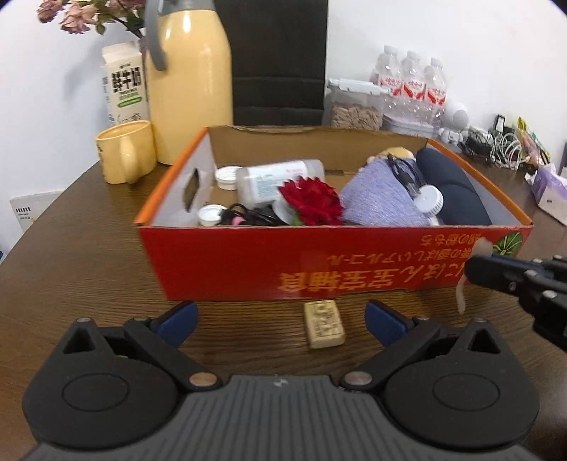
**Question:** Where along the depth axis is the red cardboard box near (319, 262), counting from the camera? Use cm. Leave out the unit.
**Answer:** 16.3

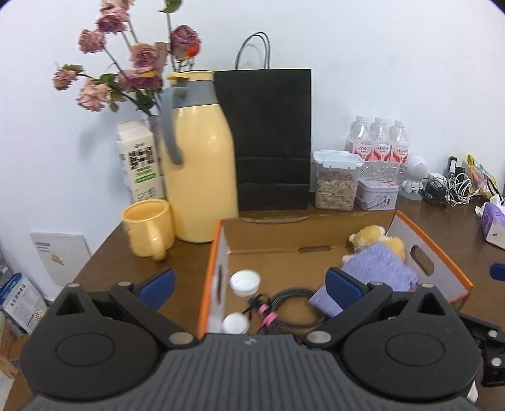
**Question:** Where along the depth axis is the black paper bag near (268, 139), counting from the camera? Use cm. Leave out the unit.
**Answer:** 50.4

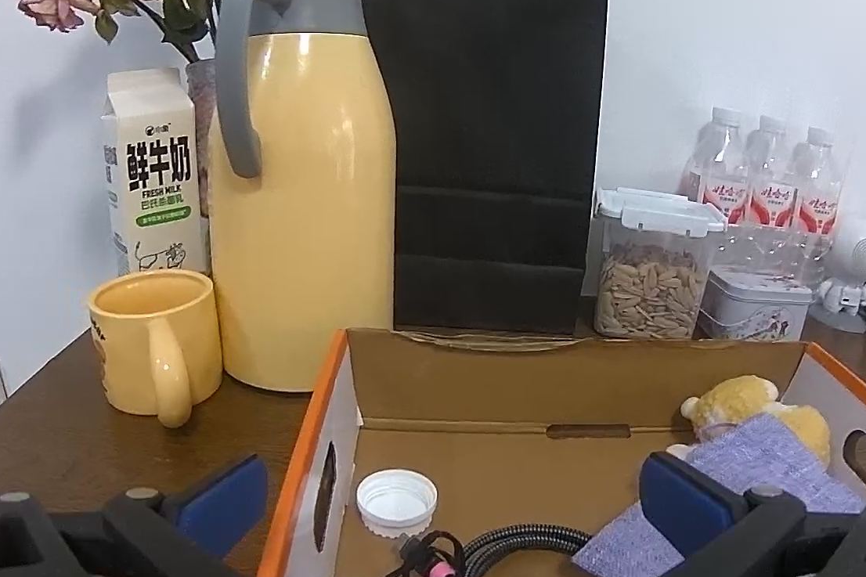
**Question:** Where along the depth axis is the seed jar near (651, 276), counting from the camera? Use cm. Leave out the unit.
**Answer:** 50.5

